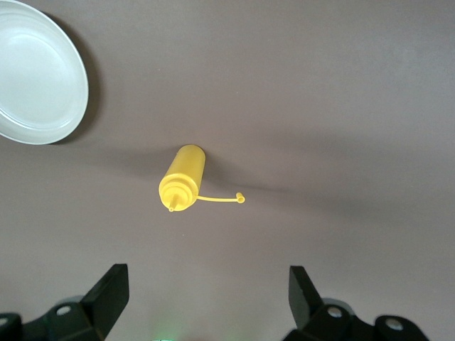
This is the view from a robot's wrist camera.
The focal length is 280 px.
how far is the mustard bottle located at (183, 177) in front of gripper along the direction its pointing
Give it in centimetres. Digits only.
16.9

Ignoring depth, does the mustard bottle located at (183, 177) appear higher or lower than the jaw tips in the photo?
higher

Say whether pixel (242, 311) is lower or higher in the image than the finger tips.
lower

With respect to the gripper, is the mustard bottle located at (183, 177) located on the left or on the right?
left

